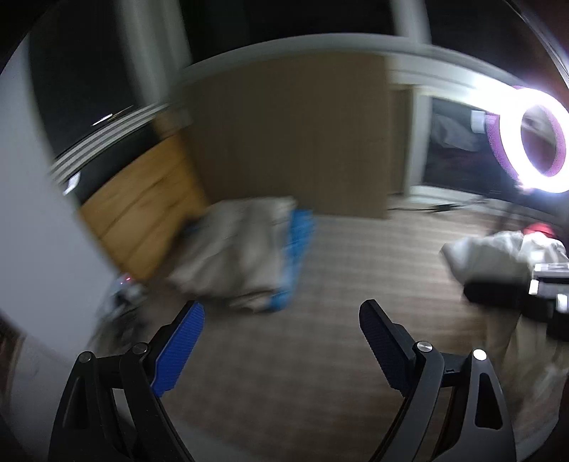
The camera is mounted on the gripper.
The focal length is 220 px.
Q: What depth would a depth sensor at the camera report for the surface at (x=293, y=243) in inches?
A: about 18.5 in
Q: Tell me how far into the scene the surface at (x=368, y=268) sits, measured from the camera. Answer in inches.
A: about 16.3 in
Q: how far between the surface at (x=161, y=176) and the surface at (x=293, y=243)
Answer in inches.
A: about 15.9 in
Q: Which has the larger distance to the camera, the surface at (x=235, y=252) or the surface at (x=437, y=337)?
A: the surface at (x=235, y=252)
